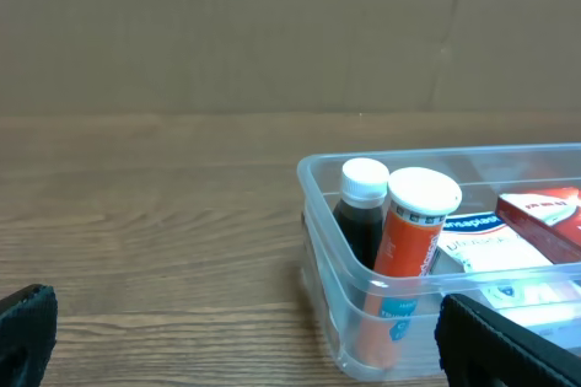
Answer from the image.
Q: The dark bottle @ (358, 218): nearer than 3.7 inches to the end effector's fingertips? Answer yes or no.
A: no
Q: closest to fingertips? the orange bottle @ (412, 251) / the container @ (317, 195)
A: the orange bottle
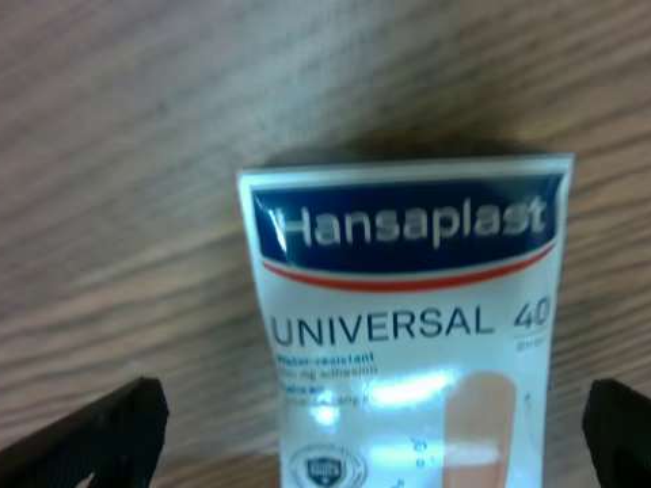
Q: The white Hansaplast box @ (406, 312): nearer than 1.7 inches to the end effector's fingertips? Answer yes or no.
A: yes
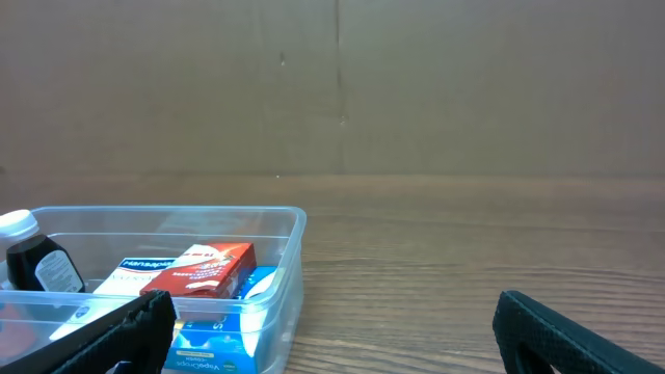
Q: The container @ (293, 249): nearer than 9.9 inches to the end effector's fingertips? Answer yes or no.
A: yes
